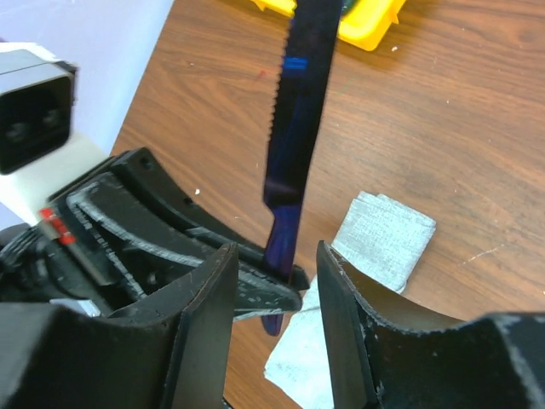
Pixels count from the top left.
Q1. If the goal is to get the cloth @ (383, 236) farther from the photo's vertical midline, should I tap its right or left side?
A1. left

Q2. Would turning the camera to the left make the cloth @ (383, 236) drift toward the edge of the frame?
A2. yes

